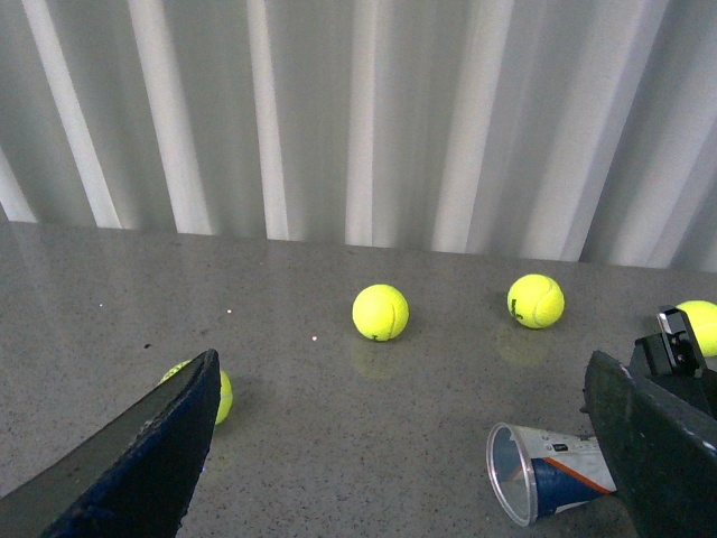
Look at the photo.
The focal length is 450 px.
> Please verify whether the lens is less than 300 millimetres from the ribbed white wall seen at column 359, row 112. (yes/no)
no
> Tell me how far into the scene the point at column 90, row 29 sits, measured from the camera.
630 millimetres
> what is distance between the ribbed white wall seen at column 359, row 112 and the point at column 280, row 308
305 millimetres
